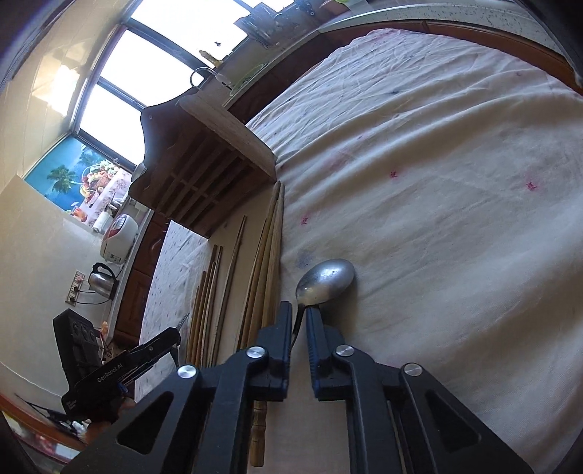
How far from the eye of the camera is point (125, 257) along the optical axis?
1.13 m

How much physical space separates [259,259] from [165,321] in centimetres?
22.8

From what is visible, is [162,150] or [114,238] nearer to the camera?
[162,150]

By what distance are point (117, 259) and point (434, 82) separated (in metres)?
1.63

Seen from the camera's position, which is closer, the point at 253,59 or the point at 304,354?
the point at 304,354

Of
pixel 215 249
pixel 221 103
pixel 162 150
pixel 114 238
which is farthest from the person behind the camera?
pixel 221 103

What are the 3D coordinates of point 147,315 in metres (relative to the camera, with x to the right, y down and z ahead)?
(-0.324, 0.141, 0.396)

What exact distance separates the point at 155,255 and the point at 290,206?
4.085 feet

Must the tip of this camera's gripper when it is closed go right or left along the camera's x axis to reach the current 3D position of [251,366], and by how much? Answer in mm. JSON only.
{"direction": "left", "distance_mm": 17}

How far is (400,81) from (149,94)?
227.2 centimetres

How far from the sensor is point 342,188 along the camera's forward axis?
15.7cm

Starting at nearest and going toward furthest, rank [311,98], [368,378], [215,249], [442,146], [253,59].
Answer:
[368,378] → [442,146] → [215,249] → [311,98] → [253,59]

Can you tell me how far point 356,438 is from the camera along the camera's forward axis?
0.137 feet

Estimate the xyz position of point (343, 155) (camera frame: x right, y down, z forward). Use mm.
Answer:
(39, -79, 172)

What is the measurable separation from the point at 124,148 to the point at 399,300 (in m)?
2.72

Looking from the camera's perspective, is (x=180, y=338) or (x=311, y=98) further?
(x=311, y=98)

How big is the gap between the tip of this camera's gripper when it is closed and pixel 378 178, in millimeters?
100

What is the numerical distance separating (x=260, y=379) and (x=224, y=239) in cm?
21.0

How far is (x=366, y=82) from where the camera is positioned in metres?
0.21

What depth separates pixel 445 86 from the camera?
0.394 ft

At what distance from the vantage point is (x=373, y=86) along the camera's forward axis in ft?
0.63

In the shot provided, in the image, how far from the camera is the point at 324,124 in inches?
8.74

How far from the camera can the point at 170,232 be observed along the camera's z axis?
0.55m

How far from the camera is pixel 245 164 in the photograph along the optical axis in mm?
217

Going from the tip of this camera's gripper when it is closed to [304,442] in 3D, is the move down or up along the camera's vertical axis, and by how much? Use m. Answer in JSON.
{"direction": "down", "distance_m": 0.066}

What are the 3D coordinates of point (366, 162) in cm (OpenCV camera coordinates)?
(5.1, -6.5, 15.0)

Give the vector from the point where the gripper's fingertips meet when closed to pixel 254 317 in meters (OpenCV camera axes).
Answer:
(-0.031, 0.012, 0.027)
